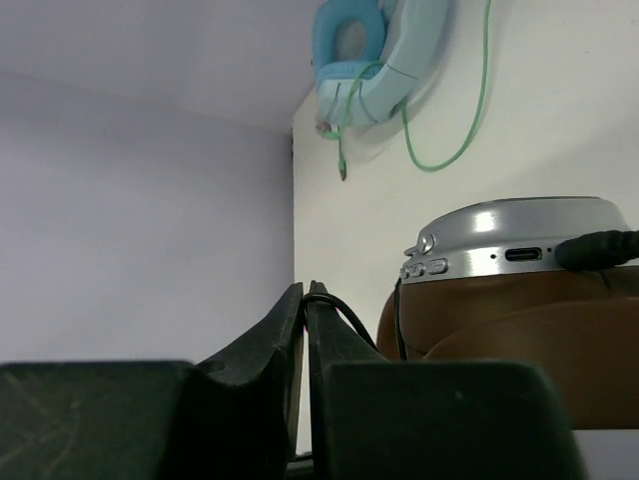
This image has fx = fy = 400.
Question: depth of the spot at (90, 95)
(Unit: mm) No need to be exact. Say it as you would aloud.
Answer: Six hundred ninety-three millimetres

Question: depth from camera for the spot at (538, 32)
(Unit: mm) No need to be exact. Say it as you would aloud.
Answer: Two hundred ninety-eight millimetres

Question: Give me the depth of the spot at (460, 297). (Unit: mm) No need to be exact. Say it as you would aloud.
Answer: One hundred fifty-seven millimetres

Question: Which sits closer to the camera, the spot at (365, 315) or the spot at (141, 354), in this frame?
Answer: The spot at (365, 315)

